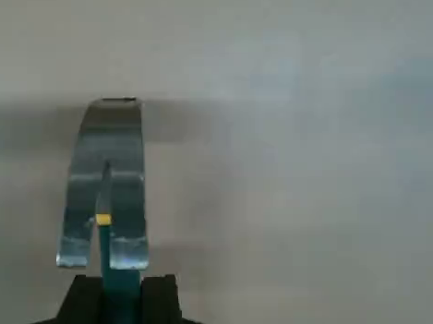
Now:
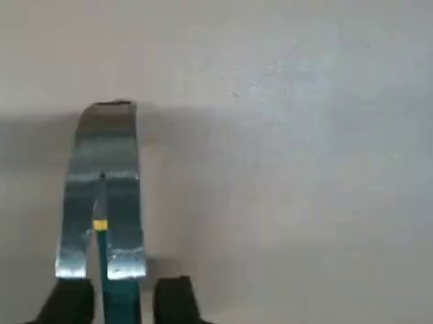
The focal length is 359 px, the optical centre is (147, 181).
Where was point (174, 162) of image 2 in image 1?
[175, 152]
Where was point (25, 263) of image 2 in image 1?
[30, 245]
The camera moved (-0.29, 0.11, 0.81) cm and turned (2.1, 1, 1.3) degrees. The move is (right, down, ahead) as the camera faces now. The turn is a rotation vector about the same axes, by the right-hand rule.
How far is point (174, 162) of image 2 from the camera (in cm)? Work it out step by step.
Match in image 1: (175, 152)
Lens distortion: small
With the camera's turn undone = (175, 152) rotated by (-2.1, -1, -1.3) degrees = (168, 165)
Disparity in x = 168 - 174 = -6 px, too small to triangulate
Depth: about 18.7 cm
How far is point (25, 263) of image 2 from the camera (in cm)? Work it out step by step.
Match in image 1: (30, 245)
Lens distortion: small
With the camera's turn undone = (30, 245) rotated by (-2.1, -1, -1.3) degrees = (24, 262)
Disparity in x = 24 - 25 = -1 px, too small to triangulate
Depth: about 19.7 cm
